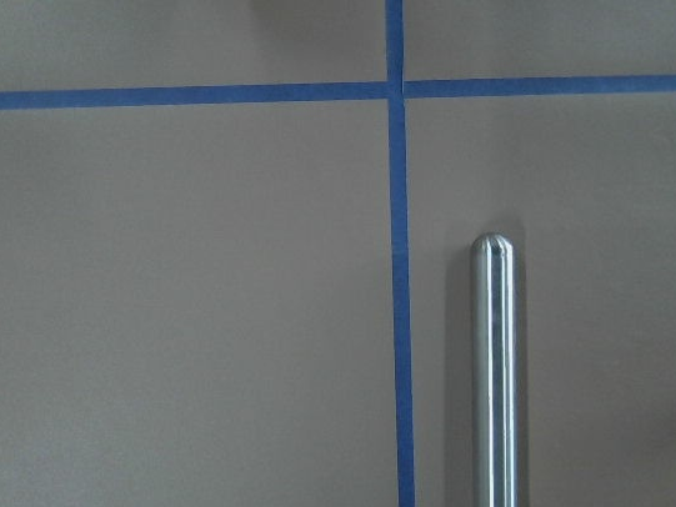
Query: How far away from the viewer does the spot at pixel (215,435) sit?
Result: 34 cm
Query: How far away from the viewer does the spot at pixel (357,347) sit?
Result: 34 cm
Query: How far away from the viewer does the spot at pixel (517,109) sit?
Result: 34 cm
Query: How far away from the viewer does the spot at pixel (650,316) sit?
Result: 35 cm
Query: How far away from the viewer does the spot at pixel (10,194) sit?
Result: 33 cm
Query: How far away from the viewer does the spot at pixel (75,450) sit?
Result: 34 cm
